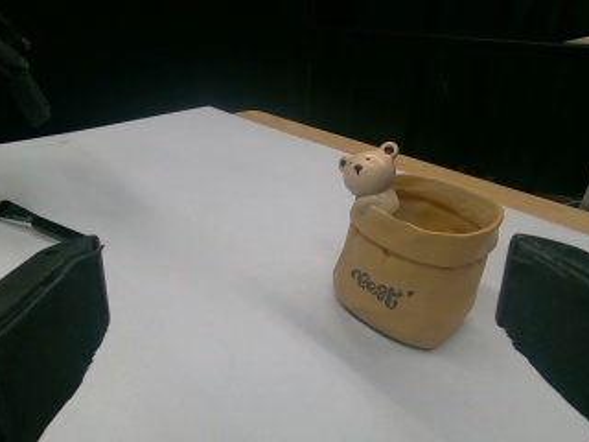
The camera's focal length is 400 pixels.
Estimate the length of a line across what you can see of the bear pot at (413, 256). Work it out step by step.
Physical size: about 9.8 cm
Opposite edges: (357, 318), (437, 179)
Size in the image = sqrt((437 - 357)^2 + (318 - 179)^2) = 160 px
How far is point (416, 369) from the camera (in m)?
0.22
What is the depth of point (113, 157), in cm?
49.9
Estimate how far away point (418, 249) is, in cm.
19.8
